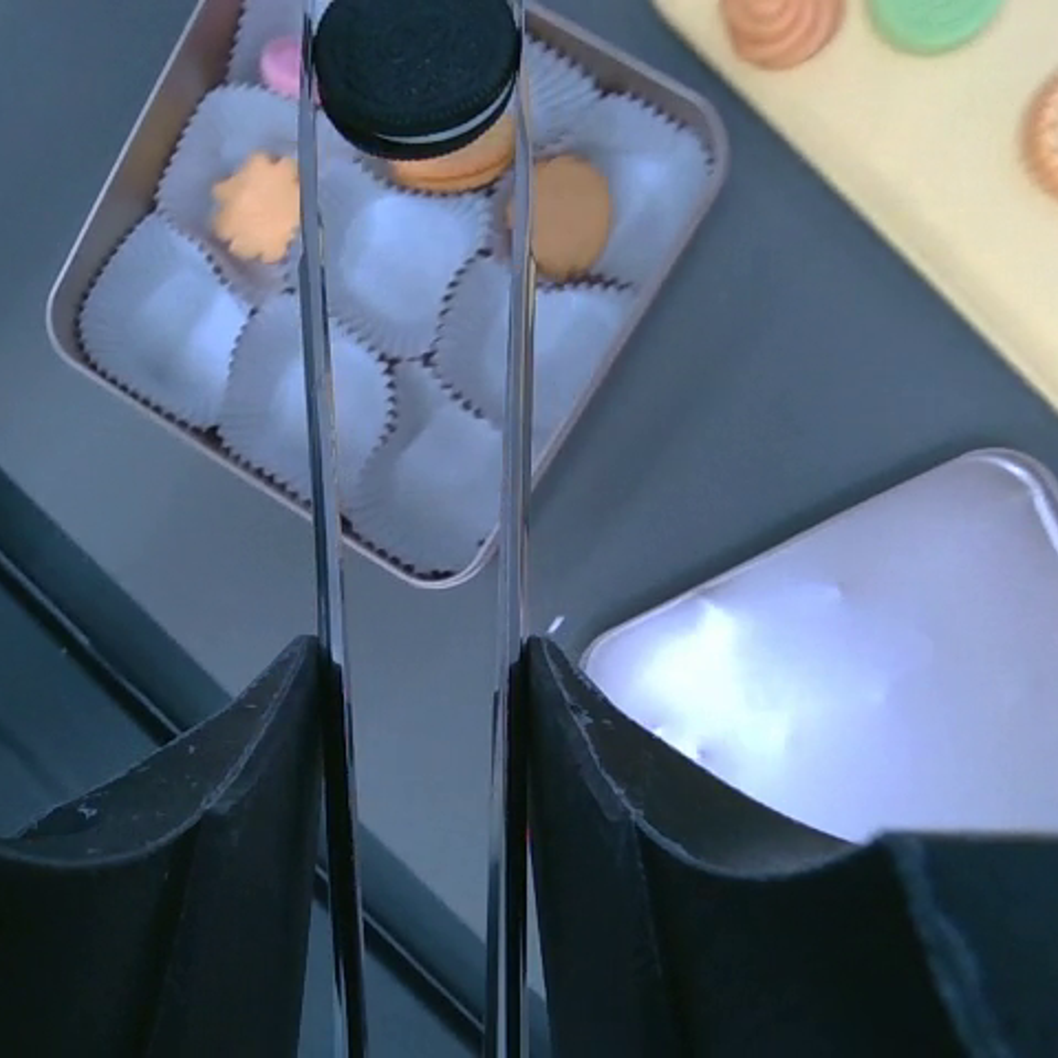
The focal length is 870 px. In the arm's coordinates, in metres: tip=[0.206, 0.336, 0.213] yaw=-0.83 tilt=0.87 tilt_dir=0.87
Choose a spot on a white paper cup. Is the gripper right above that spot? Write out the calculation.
White paper cup: at (157, 318)
Spot straight below the gripper: (509, 578)
Gap right in the picture ≈ -0.144 m
Gap up in the picture ≈ 0.105 m
Picture right, in the arm's axes = (cos(yaw), sin(yaw)) = (cos(-0.83), sin(-0.83)) = (0.675, -0.738)
Picture up, in the arm's axes = (-sin(yaw), cos(yaw)) = (0.738, 0.675)
Move = gap right * picture right + gap up * picture up = -0.144 * (0.675, -0.738) + 0.105 * (0.738, 0.675) = (-0.020, 0.177) m
Goal = tip + move = (0.206, 0.336) + (-0.020, 0.177) = (0.186, 0.513) m
Length of the move = sqrt((-0.020)^2 + 0.177^2) = 0.178 m
Lined up (within 0.02 m)? 0.178 >= 0.02, so no
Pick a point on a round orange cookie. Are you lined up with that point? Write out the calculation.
Round orange cookie: at (774, 34)
Spot straight below the gripper: (509, 578)
Gap right in the picture ≈ 0.095 m
Gap up in the picture ≈ 0.197 m
Picture right, in the arm's axes = (cos(yaw), sin(yaw)) = (cos(-0.83), sin(-0.83)) = (0.675, -0.738)
Picture up, in the arm's axes = (-sin(yaw), cos(yaw)) = (0.738, 0.675)
Move = gap right * picture right + gap up * picture up = 0.095 * (0.675, -0.738) + 0.197 * (0.738, 0.675) = (0.210, 0.063) m
Goal = tip + move = (0.206, 0.336) + (0.210, 0.063) = (0.416, 0.399) m
Length of the move = sqrt(0.210^2 + 0.063^2) = 0.219 m
Lined up (within 0.02 m)? 0.219 >= 0.02, so no
